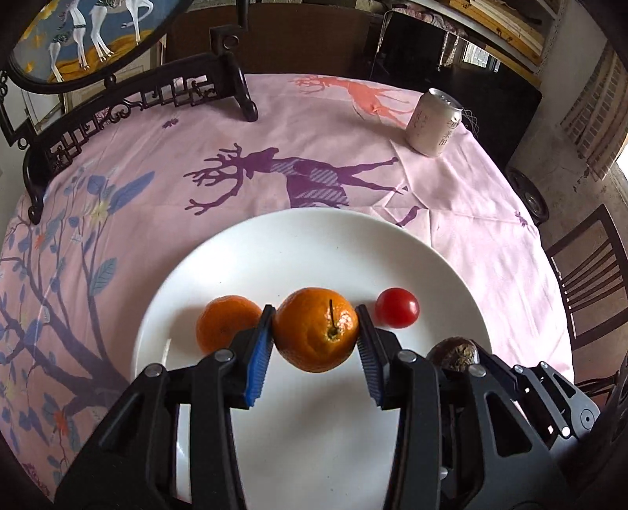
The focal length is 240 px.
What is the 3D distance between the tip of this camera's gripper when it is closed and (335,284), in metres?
0.054

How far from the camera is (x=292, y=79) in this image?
1.230ft

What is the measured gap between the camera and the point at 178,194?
20.7 cm

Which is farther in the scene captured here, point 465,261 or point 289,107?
point 289,107

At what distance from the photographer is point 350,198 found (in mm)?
232

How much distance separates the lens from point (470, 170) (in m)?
0.304

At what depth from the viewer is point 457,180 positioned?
27.5 centimetres

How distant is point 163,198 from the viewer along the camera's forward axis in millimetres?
203

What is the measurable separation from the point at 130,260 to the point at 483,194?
42.7 cm

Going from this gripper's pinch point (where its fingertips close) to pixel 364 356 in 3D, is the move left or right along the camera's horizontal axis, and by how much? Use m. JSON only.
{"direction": "right", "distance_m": 0.022}

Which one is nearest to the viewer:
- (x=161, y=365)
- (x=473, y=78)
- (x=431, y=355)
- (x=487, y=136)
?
(x=161, y=365)

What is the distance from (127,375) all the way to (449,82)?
8.176 feet

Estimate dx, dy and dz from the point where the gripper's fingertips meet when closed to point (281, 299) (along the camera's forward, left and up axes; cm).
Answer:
(4.0, 2.3, -0.2)

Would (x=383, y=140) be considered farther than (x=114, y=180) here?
Yes

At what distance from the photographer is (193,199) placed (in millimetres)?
206

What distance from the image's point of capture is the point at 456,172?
294mm

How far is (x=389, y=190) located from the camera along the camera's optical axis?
9.72 inches

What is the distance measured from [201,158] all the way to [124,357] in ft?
0.712

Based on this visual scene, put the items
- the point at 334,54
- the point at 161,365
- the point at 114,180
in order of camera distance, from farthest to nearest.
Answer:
the point at 334,54 > the point at 114,180 > the point at 161,365

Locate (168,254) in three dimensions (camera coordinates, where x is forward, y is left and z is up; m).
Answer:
(0.175, 0.122, -0.005)

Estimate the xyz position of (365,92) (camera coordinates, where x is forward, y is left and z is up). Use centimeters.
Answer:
(38.6, -9.9, 30.0)

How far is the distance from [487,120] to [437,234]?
59.64 inches

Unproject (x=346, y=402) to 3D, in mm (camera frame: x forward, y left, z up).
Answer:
(141, -22, -106)

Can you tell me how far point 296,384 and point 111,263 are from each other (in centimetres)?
19.3

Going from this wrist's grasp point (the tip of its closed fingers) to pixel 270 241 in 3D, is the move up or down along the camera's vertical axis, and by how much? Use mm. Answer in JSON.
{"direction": "up", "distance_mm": 40}

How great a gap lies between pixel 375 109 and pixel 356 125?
84 millimetres

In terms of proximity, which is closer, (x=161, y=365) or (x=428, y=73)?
(x=161, y=365)
